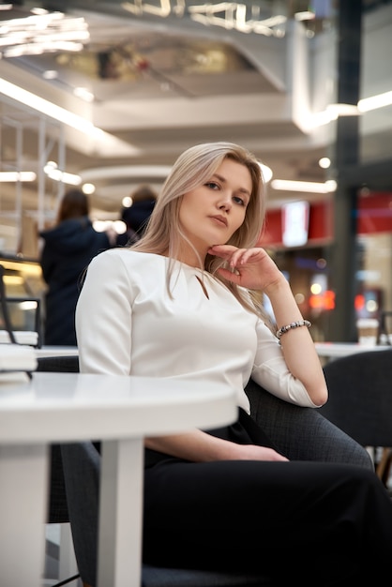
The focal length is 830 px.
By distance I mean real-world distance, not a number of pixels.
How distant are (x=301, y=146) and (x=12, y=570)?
10816 millimetres

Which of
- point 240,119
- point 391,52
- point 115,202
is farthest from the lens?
point 115,202

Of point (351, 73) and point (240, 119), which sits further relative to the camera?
point (240, 119)

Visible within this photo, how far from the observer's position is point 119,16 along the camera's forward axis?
7.38 meters

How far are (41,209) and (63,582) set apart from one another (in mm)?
5799

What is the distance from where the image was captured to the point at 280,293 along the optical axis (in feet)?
6.03

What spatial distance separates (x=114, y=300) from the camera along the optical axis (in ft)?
5.13

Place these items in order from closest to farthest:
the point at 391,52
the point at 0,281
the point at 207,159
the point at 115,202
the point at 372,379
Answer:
the point at 0,281
the point at 207,159
the point at 372,379
the point at 391,52
the point at 115,202

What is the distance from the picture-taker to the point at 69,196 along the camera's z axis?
4.61m

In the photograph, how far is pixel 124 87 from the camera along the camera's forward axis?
32.8 ft

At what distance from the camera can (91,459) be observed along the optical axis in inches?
47.2

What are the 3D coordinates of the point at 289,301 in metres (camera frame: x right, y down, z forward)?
(0.21, 0.02, 1.83)

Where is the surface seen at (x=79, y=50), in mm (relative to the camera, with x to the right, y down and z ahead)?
(-1167, -2433, 8258)

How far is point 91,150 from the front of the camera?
470 inches

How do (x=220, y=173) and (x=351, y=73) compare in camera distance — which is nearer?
(x=220, y=173)

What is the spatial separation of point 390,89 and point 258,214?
255 inches

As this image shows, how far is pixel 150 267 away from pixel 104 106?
960cm

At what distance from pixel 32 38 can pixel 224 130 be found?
406 centimetres

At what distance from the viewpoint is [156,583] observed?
1.15m

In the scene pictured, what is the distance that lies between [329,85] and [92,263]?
7468 millimetres

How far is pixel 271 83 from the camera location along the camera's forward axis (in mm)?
9695

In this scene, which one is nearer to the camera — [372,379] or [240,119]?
[372,379]

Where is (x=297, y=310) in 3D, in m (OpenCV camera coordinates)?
(0.22, 0.04, 1.81)
